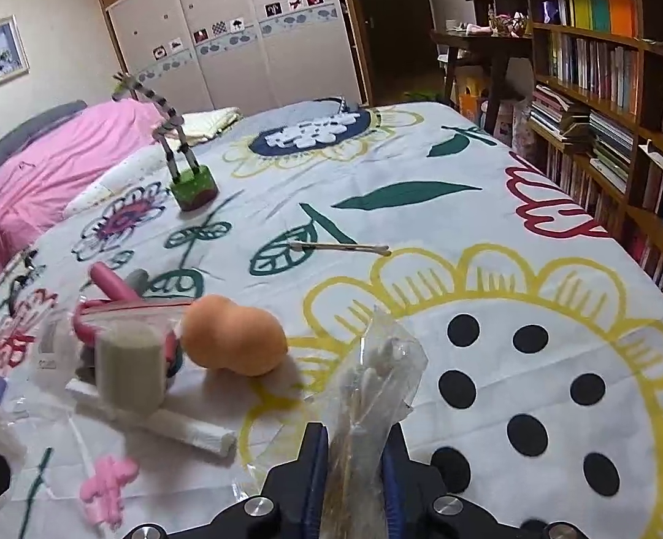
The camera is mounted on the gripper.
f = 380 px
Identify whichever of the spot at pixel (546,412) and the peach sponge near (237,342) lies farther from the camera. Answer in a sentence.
The peach sponge near (237,342) lies farther out.
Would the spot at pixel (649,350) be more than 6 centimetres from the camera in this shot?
yes
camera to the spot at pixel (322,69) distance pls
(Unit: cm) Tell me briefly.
326.5 centimetres, roughly.
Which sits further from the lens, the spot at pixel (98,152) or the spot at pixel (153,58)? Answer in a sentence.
I think the spot at pixel (153,58).
